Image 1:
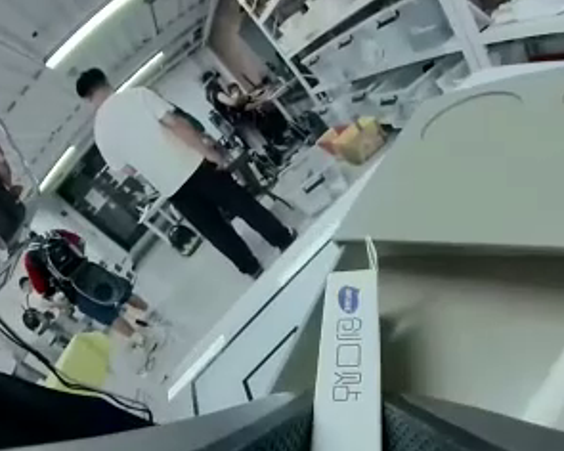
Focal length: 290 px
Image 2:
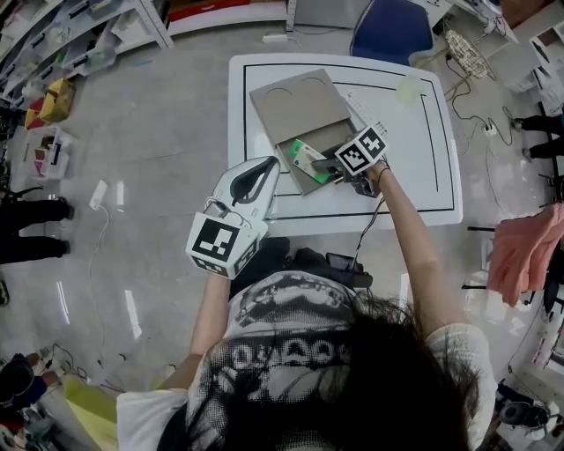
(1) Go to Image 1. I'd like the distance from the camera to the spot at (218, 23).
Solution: 470 centimeters.
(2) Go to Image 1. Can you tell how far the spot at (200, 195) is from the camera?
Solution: 184 centimeters.
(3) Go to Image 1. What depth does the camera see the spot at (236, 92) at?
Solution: 351 centimeters.
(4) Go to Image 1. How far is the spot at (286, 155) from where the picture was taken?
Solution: 378 centimeters.
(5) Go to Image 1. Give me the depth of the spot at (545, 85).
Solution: 14 centimeters.
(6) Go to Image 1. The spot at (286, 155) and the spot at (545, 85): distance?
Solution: 373 centimeters.
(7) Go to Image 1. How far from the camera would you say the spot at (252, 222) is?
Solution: 190 centimeters.
